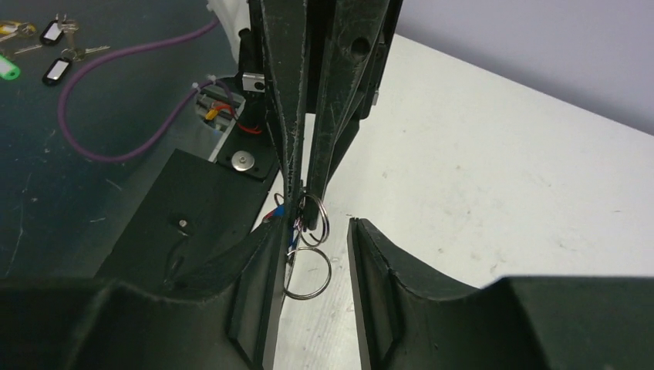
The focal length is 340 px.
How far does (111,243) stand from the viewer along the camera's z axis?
37.5cm

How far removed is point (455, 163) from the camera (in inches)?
19.92

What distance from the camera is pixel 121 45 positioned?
48.4 cm

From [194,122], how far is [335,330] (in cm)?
32.3

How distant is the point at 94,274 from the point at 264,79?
0.326 m

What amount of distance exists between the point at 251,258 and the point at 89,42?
0.542m

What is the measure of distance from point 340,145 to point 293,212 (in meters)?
0.053

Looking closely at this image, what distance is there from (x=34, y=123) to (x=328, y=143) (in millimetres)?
461

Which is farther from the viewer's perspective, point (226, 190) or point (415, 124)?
point (415, 124)

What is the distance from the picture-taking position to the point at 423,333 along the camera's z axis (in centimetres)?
6.4

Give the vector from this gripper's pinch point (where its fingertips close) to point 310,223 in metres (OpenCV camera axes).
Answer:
(-0.003, -0.001, 0.001)

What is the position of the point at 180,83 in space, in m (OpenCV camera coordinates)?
(-0.206, -0.144, 0.476)

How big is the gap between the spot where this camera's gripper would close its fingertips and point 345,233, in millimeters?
286

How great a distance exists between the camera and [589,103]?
2.015 ft

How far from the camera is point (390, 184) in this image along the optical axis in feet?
1.544

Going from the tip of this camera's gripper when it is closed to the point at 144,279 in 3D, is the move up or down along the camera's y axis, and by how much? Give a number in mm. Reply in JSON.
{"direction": "down", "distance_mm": 86}

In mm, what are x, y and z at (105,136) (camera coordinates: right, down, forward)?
(-281, -62, 425)

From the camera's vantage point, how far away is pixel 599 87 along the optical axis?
1.908 ft

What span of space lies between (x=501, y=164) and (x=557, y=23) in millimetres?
237

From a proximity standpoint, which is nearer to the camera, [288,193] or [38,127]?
[288,193]

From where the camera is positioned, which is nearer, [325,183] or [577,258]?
[325,183]

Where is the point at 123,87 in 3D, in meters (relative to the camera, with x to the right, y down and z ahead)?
(-0.277, -0.134, 0.458)

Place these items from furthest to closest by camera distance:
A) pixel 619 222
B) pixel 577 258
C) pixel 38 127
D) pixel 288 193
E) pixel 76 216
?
1. pixel 619 222
2. pixel 577 258
3. pixel 38 127
4. pixel 76 216
5. pixel 288 193

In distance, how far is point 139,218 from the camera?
0.390 m

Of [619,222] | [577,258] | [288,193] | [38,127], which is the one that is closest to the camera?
[288,193]

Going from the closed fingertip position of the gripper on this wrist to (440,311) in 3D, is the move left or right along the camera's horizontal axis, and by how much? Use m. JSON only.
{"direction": "right", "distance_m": 0.022}

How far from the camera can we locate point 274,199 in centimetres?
42.1
